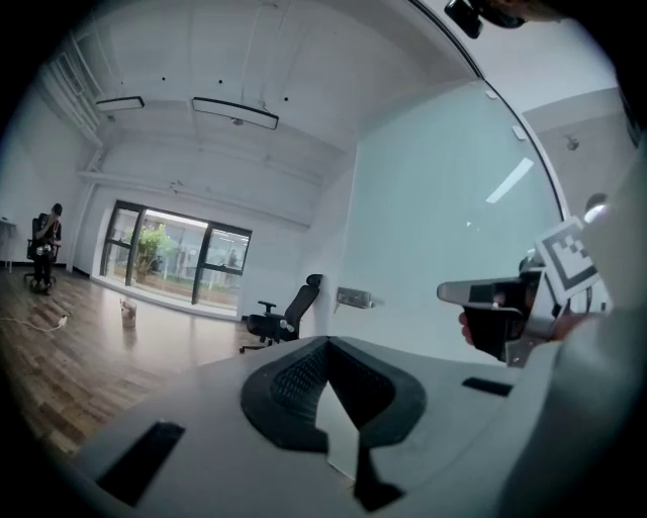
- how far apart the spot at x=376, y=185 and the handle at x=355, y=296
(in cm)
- Around 55.4 centimeters.
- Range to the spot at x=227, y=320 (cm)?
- 252.2 centimeters from the camera.
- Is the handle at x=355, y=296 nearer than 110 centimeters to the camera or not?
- Yes
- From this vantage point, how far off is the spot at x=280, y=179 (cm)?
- It's about 286.2 centimeters away.
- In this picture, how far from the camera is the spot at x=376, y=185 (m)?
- Its depth is about 0.702 meters.
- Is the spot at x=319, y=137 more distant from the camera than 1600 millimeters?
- Yes
